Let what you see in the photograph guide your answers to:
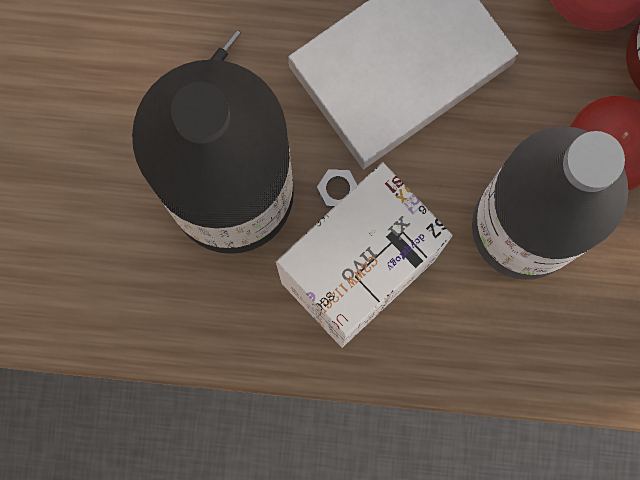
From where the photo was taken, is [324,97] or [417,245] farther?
[324,97]

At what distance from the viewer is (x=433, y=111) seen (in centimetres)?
114.4

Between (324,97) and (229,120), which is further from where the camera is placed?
(324,97)

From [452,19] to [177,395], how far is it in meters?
0.869

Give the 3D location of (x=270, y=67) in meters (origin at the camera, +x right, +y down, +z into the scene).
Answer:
(-0.035, -0.123, 1.184)

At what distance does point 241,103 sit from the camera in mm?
905

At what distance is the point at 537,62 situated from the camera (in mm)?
1184

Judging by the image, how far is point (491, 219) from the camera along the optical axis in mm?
1051

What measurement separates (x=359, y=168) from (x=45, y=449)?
33.75 inches

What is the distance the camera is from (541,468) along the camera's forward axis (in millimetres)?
1904

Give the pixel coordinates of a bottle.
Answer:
[216, 154]

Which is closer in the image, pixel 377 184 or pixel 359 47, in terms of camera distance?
pixel 377 184

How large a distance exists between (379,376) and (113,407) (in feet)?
2.648

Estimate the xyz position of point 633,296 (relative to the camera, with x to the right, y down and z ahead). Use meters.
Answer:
(0.220, 0.040, 1.166)

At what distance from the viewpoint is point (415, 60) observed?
3.767ft

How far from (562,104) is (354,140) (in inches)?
6.15

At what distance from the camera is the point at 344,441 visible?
1.907 metres

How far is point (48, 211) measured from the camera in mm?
1173
